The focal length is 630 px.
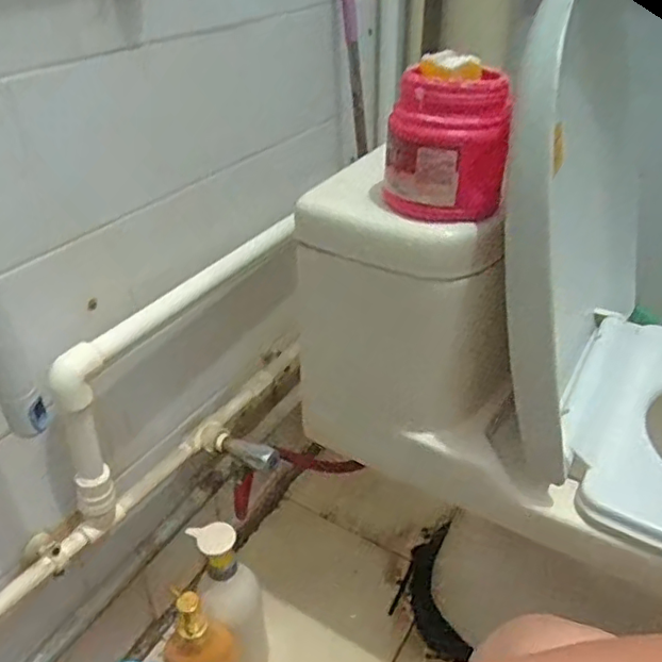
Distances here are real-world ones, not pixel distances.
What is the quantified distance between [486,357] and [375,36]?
2.026 ft

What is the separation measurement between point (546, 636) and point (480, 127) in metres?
0.369

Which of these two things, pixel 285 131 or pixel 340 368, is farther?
pixel 285 131

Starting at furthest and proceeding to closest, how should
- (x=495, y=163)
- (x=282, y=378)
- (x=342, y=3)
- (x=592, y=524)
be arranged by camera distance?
(x=282, y=378), (x=342, y=3), (x=592, y=524), (x=495, y=163)

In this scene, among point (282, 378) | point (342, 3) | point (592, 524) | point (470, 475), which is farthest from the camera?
point (282, 378)

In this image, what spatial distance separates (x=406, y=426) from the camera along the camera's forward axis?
623 millimetres

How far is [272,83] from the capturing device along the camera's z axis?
1.022 metres

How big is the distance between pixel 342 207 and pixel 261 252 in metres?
0.217

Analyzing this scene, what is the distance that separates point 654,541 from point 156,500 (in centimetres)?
61.4

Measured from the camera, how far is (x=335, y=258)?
1.871 ft

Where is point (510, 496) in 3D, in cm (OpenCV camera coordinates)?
(17.0, 15.7, 59.9)

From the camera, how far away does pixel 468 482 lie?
2.035 feet

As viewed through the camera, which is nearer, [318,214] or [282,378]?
[318,214]

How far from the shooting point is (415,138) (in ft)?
1.628

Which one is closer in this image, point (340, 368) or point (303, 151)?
point (340, 368)

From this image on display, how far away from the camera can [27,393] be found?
503 mm

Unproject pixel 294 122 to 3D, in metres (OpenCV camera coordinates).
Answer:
(-0.061, -0.344, 1.044)

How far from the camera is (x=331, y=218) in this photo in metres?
0.560

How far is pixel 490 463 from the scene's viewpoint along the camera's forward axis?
602 millimetres

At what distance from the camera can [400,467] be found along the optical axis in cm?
65.3

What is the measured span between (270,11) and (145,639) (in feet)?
3.020

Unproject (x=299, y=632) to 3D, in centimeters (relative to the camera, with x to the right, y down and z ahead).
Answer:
(-4.4, 42.6, 89.1)

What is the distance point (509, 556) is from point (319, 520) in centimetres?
45.8
